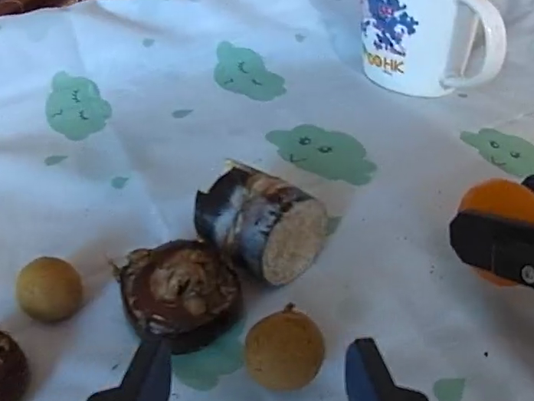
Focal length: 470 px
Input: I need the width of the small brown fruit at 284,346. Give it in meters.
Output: ~0.026m
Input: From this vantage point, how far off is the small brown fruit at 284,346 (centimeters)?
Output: ~13.8cm
